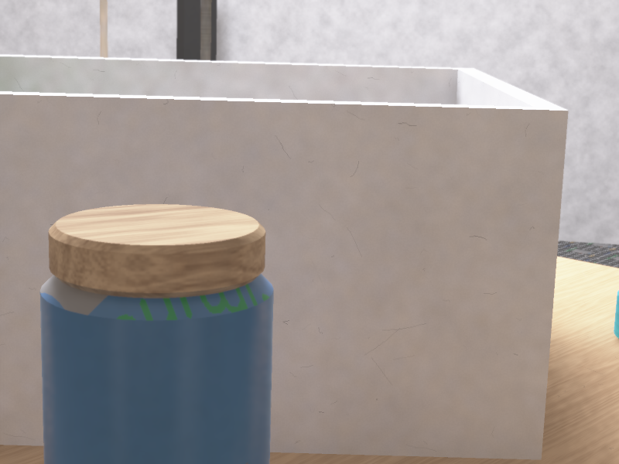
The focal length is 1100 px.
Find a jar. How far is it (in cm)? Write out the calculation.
Position in the image: (156, 338)
Opposite edges: (41, 334), (271, 334)
Size in the image = 271 - 41 = 230 px
Actual size: about 6.7 cm
Distance = focal length * actual size / size in the image = 1100 * 6.7 / 230 = 32.0 cm
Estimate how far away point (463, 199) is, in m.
0.509
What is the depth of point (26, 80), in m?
0.783
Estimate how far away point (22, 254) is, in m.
0.515
